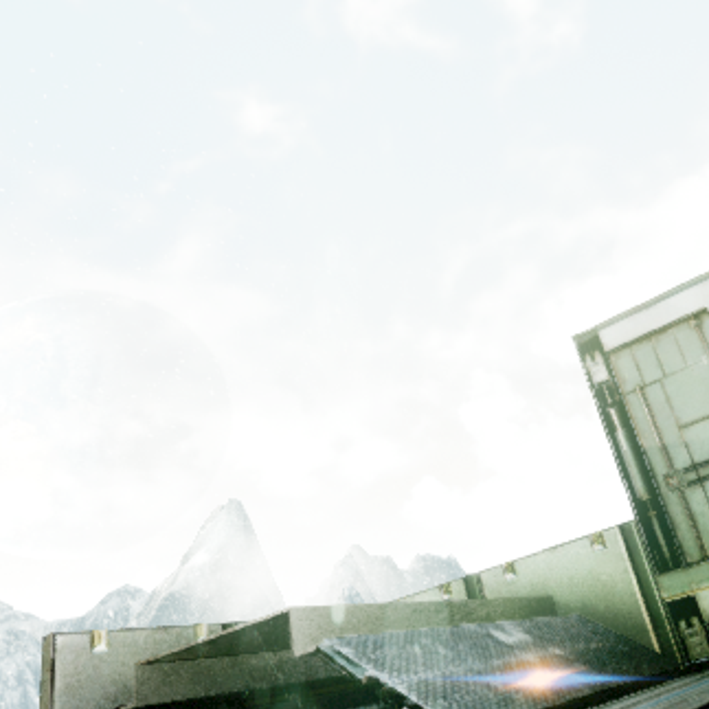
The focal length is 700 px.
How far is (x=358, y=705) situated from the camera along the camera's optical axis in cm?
724

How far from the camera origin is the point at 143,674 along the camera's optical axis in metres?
5.10

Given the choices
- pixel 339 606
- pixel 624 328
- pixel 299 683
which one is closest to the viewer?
pixel 339 606

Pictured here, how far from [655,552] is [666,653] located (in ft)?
2.74

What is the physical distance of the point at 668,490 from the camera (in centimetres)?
618

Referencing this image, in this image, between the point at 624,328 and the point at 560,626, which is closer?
the point at 560,626

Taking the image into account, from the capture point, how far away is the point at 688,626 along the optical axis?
230 inches

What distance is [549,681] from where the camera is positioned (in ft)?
14.4

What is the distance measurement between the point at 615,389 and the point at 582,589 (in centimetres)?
194

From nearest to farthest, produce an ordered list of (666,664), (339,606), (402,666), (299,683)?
1. (402,666)
2. (339,606)
3. (666,664)
4. (299,683)

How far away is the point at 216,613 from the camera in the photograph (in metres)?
81.8

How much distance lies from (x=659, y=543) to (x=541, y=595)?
128cm

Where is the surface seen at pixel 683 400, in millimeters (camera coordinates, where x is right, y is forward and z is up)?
(3118, 6295, -433)

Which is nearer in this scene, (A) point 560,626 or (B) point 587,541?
(A) point 560,626

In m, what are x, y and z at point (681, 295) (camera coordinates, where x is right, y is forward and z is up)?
(3.22, 6.51, 0.58)

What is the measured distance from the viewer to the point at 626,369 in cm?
674

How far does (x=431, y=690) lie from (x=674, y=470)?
359 cm

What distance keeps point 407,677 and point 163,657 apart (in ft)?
6.39

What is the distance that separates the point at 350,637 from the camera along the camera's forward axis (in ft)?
13.7

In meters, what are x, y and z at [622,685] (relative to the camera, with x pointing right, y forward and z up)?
(1.92, 4.86, -2.34)

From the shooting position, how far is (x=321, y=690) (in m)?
6.51

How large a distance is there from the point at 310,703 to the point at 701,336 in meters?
4.92
